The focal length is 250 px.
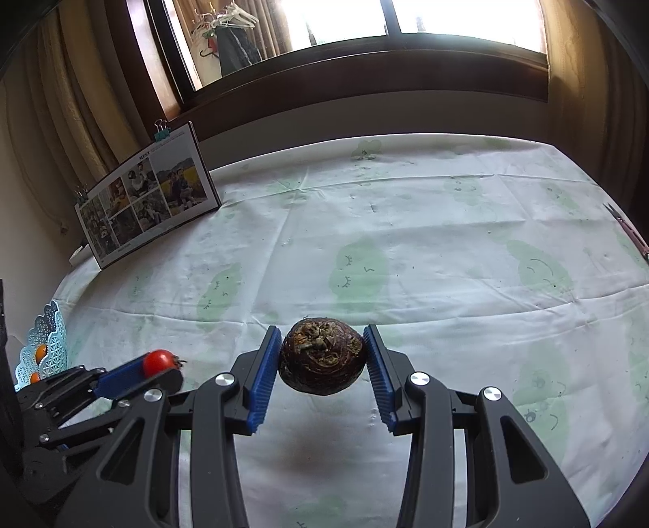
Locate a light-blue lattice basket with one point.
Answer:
[49,345]

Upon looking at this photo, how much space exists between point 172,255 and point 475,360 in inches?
13.16

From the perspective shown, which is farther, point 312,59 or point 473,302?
point 312,59

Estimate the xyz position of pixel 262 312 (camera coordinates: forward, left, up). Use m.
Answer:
(0.184, 0.046, -0.034)

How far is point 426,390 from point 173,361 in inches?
6.11

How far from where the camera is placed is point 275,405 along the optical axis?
0.13 m

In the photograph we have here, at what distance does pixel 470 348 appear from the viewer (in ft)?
0.40

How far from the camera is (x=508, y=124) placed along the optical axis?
1.480ft

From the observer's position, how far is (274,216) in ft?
0.90

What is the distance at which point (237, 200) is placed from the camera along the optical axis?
334mm

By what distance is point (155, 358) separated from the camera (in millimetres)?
132

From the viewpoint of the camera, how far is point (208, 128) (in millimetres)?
619

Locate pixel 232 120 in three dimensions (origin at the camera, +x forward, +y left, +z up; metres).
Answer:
(0.601, 0.262, 0.430)

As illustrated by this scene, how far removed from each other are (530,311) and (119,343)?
374 millimetres

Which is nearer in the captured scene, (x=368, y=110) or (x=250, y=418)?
(x=250, y=418)

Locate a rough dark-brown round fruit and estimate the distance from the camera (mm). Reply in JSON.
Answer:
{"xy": [323, 360], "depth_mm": 101}

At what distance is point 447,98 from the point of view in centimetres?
46.4

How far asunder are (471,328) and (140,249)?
0.45 metres
